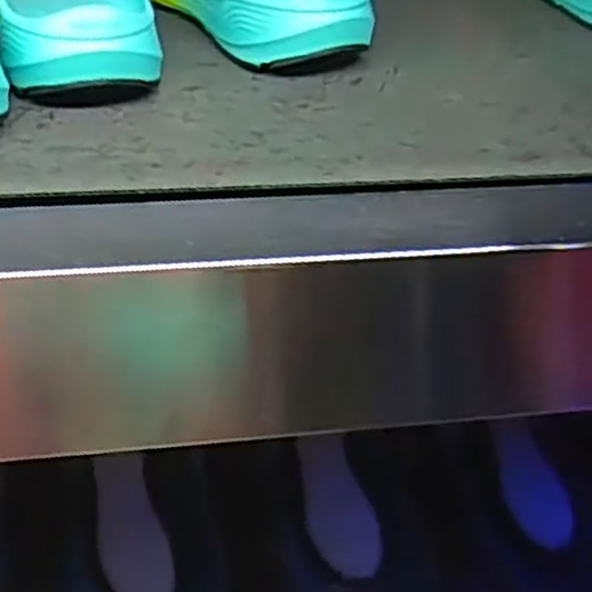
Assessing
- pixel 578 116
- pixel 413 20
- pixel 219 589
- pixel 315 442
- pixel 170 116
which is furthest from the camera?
pixel 315 442

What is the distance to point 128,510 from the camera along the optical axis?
704 millimetres

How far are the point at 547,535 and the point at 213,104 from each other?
1.787ft

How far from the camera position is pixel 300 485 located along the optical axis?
2.477 ft

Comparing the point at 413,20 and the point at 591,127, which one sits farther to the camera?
the point at 413,20

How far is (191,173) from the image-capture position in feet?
1.125

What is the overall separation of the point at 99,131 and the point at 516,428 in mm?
577

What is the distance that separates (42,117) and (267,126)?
0.100m

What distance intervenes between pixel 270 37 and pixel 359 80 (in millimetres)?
50

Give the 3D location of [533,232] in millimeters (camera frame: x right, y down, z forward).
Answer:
(89, -23, 326)

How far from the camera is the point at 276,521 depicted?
75.8cm

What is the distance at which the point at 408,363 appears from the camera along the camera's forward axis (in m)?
0.742

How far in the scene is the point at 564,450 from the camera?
85.1 cm

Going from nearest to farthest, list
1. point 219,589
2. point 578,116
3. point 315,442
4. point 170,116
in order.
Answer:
point 170,116
point 578,116
point 219,589
point 315,442

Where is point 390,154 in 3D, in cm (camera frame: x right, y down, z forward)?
(4.0, -6.0, 37.5)

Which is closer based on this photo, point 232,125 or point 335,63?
point 232,125

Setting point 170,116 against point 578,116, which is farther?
point 578,116

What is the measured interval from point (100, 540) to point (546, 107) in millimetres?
502

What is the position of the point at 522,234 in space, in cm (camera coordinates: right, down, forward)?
(8.4, -2.2, 32.4)

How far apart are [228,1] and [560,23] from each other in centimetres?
21.2

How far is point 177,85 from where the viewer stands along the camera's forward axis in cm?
40.4

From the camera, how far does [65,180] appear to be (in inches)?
12.99

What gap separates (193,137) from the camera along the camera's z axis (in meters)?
0.366
